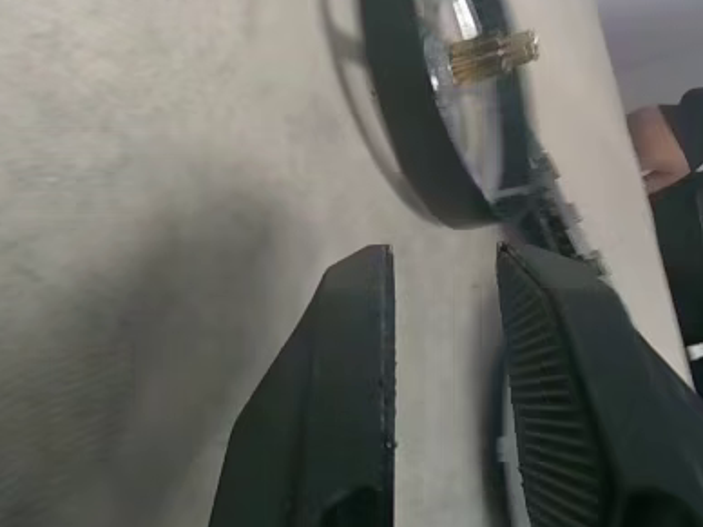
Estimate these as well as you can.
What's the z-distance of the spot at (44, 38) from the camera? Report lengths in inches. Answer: I'd estimate 3.4 in.
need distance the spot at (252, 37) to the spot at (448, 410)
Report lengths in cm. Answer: Close to 9.1 cm.
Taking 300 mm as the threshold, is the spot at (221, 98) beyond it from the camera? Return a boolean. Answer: False
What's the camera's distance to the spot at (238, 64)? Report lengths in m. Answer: I'd say 0.122 m.
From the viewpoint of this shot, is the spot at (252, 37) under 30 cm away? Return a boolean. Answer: True
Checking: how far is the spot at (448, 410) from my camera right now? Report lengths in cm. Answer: 16.3 cm, roughly.
